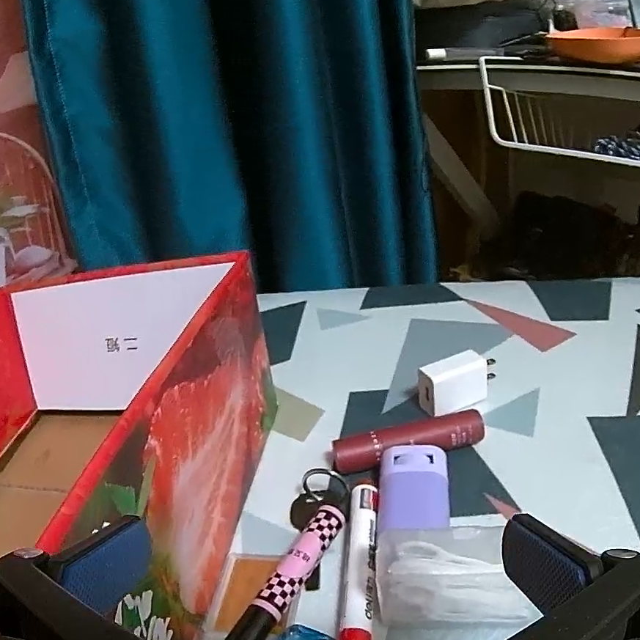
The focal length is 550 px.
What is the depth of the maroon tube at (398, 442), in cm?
38.3
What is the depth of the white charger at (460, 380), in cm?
43.1
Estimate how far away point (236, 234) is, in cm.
66.8
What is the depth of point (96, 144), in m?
0.582
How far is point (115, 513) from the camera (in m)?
0.203
